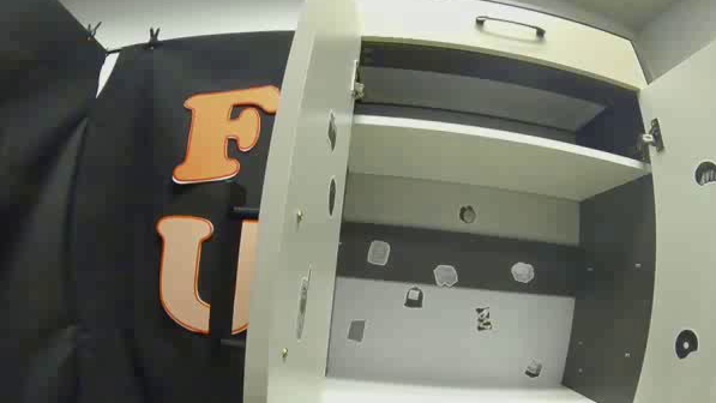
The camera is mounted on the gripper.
depth at the point at [72, 156] (mm) ... 798
spatial distance the point at [593, 205] to the point at [426, 161] (mm) ... 405
the point at [593, 205] or the point at [325, 172] nearer camera ... point at [325, 172]
estimated depth of the point at [124, 235] (mm) ... 873
3D distance between the point at [328, 72] and the point at [124, 235] (mm) ... 833
depth at the point at [175, 164] (mm) ... 924
depth at the point at [426, 161] (mm) ... 737
the point at [328, 72] depth from viewpoint (mm) ... 320
